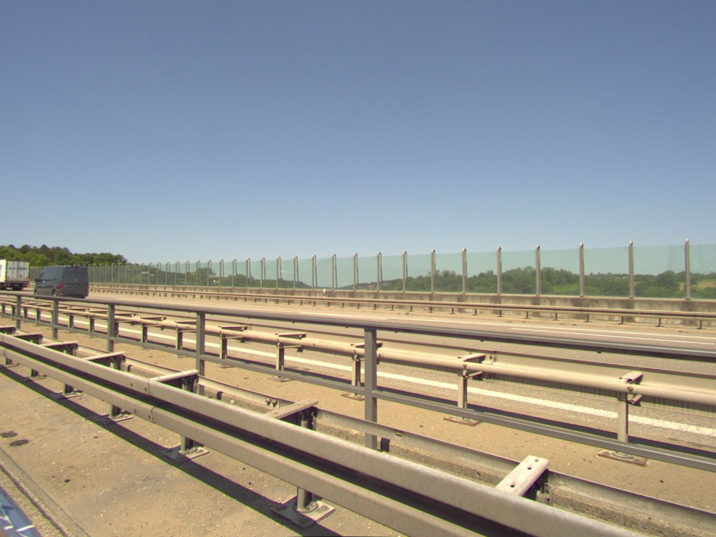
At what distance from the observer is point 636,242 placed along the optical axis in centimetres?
1998

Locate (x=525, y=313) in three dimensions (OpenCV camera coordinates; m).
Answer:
(8.45, 2.22, 22.92)

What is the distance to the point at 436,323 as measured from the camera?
19173 millimetres

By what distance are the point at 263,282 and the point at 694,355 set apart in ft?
99.3

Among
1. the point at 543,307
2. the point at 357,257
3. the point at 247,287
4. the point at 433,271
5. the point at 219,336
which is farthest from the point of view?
the point at 247,287

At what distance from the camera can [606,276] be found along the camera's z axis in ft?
68.7

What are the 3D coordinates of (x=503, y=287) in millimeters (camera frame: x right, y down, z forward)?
(7593, 977, 23694)

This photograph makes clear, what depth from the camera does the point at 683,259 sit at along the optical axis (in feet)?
62.9

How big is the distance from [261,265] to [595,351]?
29.5 metres

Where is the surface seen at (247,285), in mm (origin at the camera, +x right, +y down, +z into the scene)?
(-9364, 1376, 37471)

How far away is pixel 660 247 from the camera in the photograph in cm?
1964

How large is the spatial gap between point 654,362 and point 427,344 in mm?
4714

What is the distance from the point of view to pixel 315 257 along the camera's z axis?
3275 centimetres

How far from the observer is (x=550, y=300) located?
72.7ft

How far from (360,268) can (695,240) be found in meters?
17.8

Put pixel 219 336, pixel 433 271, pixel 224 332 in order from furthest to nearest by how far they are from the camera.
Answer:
pixel 433 271, pixel 219 336, pixel 224 332

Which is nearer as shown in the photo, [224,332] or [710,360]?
[224,332]

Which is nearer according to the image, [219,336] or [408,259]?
[219,336]

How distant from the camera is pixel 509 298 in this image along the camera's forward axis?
23.5 meters

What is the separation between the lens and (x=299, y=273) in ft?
112

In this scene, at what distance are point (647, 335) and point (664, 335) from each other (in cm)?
72

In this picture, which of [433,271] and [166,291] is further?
[166,291]

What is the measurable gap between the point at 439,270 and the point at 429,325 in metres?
9.30
